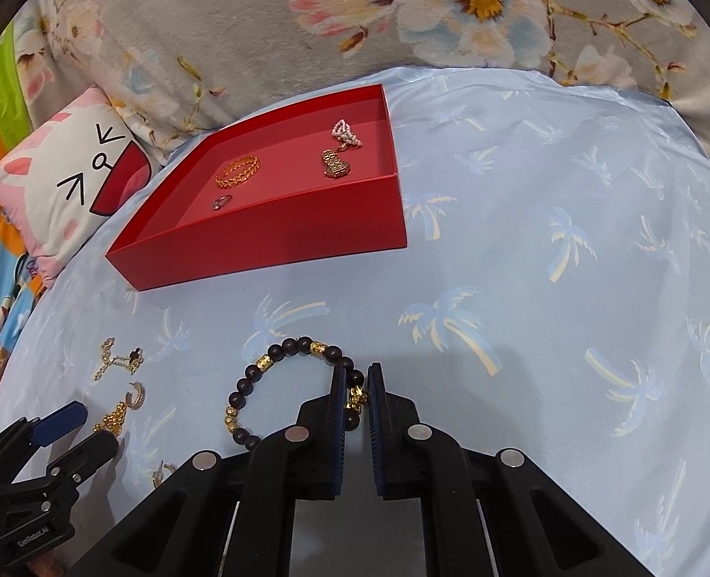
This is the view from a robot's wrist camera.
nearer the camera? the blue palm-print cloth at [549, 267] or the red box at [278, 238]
Going with the blue palm-print cloth.
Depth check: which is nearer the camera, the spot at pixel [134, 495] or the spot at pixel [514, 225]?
The spot at pixel [134, 495] sits closer.
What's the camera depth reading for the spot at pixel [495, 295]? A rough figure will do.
Around 6 in.
